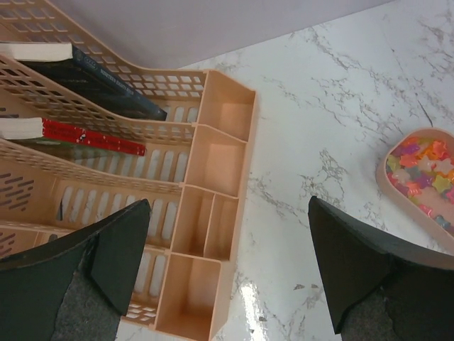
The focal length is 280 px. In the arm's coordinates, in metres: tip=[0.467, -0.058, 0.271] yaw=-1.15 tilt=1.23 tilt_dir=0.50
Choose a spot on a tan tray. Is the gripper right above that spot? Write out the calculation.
Tan tray: pixel (442, 236)
Going straight down, the gripper lands at: (267, 246)
Error right in the image ≈ 0.206 m
Error up in the image ≈ 0.005 m
Image right, in the arm's axes = (cos(yaw), sin(yaw)) = (cos(-1.15), sin(-1.15)) = (0.408, -0.913)
Image up, in the arm's axes = (-sin(yaw), cos(yaw)) = (0.913, 0.408)
Move = error right × image right + error up × image up = 0.206 × (0.408, -0.913) + 0.005 × (0.913, 0.408) = (0.089, -0.186) m
Goal = tip + move = (0.467, -0.058) + (0.089, -0.186) = (0.556, -0.244) m
Distance to move = √(0.089² + (-0.186)²) = 0.206 m
Lined up (within 0.02 m)? 0.206 ≥ 0.02, so no
